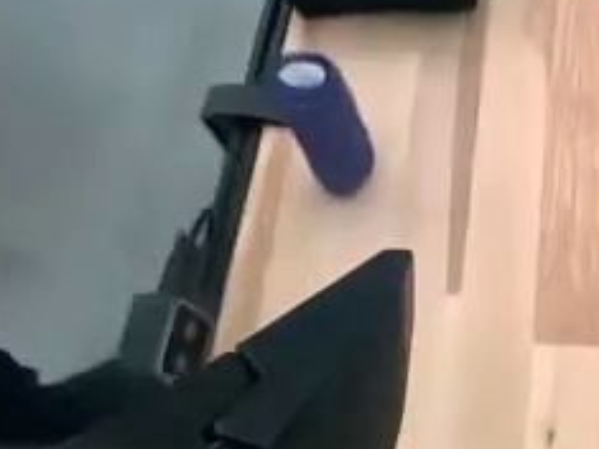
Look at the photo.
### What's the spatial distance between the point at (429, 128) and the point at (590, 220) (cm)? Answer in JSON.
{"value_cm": 12}

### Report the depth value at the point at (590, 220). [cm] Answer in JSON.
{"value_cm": 48}

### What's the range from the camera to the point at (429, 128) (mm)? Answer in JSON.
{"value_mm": 534}

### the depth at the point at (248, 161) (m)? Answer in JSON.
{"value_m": 0.56}

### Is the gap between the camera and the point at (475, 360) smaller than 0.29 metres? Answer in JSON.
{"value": false}

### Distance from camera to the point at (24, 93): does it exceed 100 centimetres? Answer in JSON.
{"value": true}

